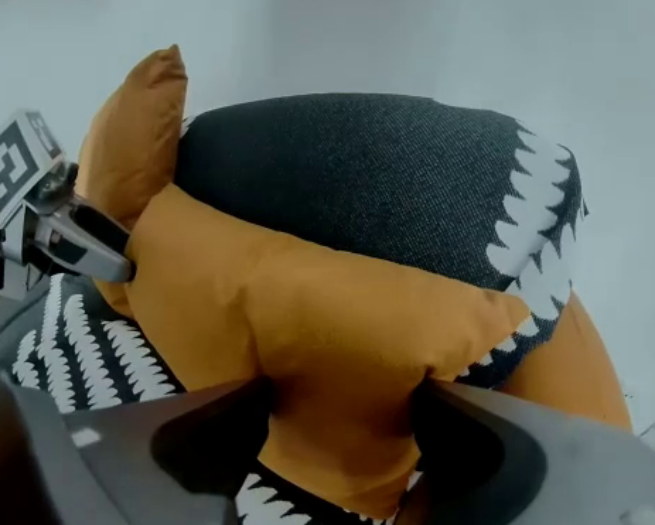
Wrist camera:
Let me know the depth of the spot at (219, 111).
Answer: roughly 26.0 cm
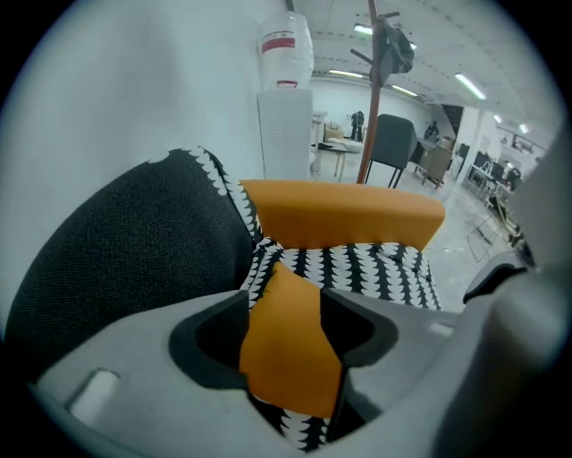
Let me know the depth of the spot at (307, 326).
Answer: roughly 13.0 cm
